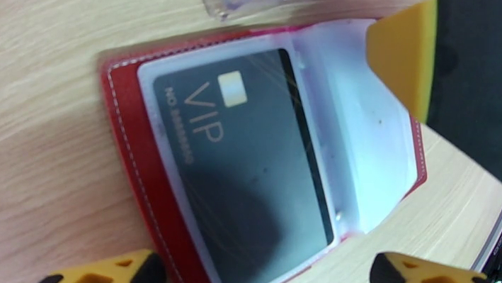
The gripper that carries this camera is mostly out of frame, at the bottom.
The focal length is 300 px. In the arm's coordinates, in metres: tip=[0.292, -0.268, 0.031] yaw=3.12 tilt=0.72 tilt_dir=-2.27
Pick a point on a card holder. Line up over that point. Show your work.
Card holder: at (130, 135)
Spot straight below the gripper: (252, 255)
Offset right in the picture ≈ -0.042 m
Offset up in the picture ≈ 0.044 m
Picture right, in the arm's axes = (cos(yaw), sin(yaw)) = (cos(3.12), sin(3.12)) = (-1.000, 0.022)
Picture up, in the arm's axes = (-sin(yaw), cos(yaw)) = (-0.022, -1.000)
Move = offset right × picture right + offset up × picture up = -0.042 × (-1.000, 0.022) + 0.044 × (-0.022, -1.000) = (0.041, -0.045) m
New position = tip + move = (0.292, -0.268) + (0.041, -0.045) = (0.333, -0.313) m
Length of the move = √(0.041² + (-0.045)²) = 0.061 m
Lined up before the move (within 0.02 m)? 0.061 ≥ 0.02, so no
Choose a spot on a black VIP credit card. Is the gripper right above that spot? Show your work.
Black VIP credit card: at (247, 171)
Spot straight below the gripper: (252, 255)
Offset right in the picture ≈ -0.002 m
Offset up in the picture ≈ 0.032 m
Picture right, in the arm's axes = (cos(yaw), sin(yaw)) = (cos(3.12), sin(3.12)) = (-1.000, 0.022)
Picture up, in the arm's axes = (-sin(yaw), cos(yaw)) = (-0.022, -1.000)
Move = offset right × picture right + offset up × picture up = -0.002 × (-1.000, 0.022) + 0.032 × (-0.022, -1.000) = (0.001, -0.032) m
New position = tip + move = (0.292, -0.268) + (0.001, -0.032) = (0.293, -0.300) m
Length of the move = √(0.001² + (-0.032)²) = 0.032 m
Lined up (within 0.02 m)? 0.032 ≥ 0.02, so no
